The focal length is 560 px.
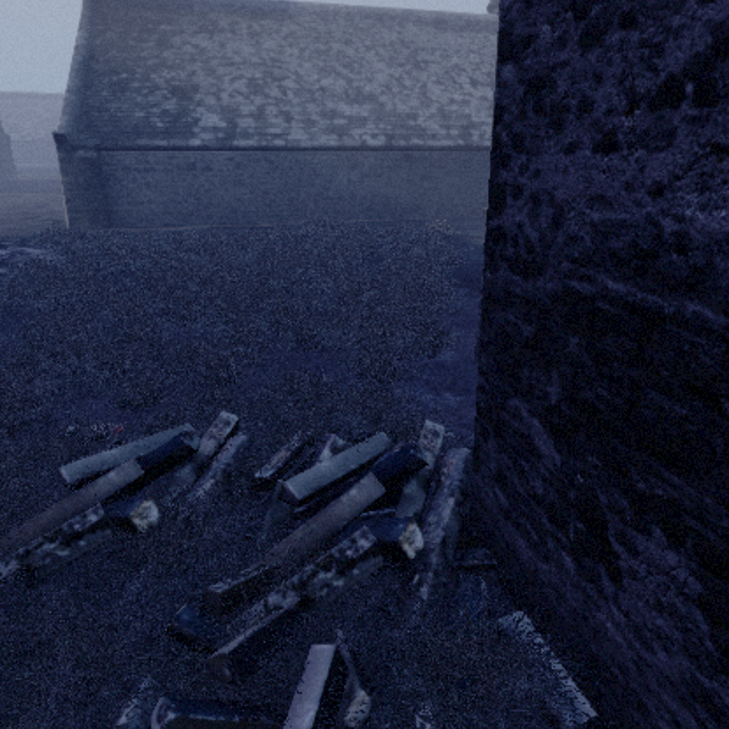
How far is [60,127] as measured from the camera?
63.0 ft

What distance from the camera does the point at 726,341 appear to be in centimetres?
196

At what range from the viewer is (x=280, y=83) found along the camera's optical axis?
72.6ft

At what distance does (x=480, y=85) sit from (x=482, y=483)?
24.3 metres

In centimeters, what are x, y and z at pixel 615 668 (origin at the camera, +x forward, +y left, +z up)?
(295, -128, -153)

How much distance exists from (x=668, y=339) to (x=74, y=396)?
704cm

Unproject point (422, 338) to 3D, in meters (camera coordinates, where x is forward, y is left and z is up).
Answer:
(8.40, -0.88, 0.42)

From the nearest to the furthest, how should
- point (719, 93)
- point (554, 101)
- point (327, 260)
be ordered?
point (719, 93), point (554, 101), point (327, 260)

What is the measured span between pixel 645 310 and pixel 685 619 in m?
1.30

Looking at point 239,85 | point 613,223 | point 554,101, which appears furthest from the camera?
point 239,85

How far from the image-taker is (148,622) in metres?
3.57

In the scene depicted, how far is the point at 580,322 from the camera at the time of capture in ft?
9.22

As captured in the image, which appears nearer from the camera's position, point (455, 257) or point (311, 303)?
point (311, 303)

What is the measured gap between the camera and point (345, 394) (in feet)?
21.0

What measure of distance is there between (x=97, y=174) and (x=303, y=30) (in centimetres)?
1131

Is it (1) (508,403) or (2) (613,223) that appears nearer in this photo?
(2) (613,223)

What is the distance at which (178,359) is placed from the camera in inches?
296

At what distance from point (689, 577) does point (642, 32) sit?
87.9 inches

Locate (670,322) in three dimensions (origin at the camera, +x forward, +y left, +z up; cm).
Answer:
(221, -123, 18)

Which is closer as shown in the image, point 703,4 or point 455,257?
point 703,4

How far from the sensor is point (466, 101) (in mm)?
23413

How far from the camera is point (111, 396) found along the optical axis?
22.3 ft

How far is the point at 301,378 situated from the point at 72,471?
2.87 metres
